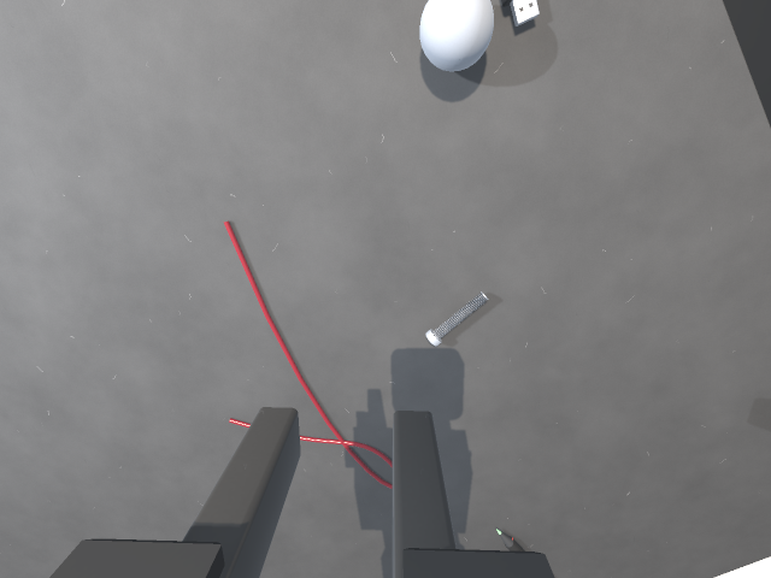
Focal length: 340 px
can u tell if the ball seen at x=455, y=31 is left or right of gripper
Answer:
Looks like right.
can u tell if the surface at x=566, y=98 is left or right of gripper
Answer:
Looks like right.
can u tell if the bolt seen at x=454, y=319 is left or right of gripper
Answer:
Looks like right.
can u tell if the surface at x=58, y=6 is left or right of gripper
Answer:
Looks like left.
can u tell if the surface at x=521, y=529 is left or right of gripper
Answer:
Looks like right.
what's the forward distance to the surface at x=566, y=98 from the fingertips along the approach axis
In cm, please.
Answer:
The surface at x=566, y=98 is 16.0 cm ahead.
